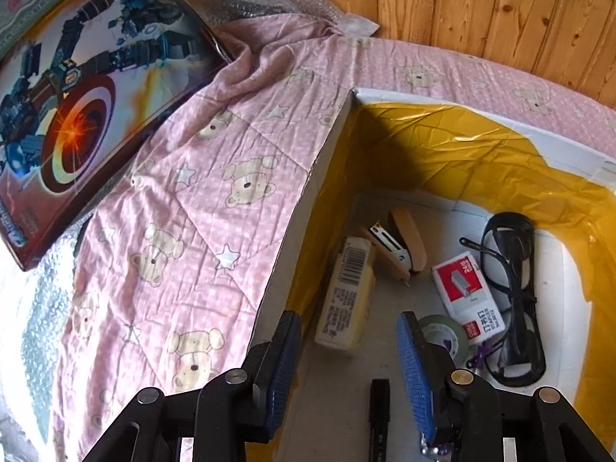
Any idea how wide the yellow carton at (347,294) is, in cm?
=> 2.8 centimetres
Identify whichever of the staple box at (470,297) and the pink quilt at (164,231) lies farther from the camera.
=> the pink quilt
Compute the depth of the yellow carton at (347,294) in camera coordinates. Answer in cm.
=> 18.6 centimetres
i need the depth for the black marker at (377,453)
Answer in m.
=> 0.175 metres
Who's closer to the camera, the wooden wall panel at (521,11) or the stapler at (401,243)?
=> the stapler
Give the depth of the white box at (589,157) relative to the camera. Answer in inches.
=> 6.1 inches
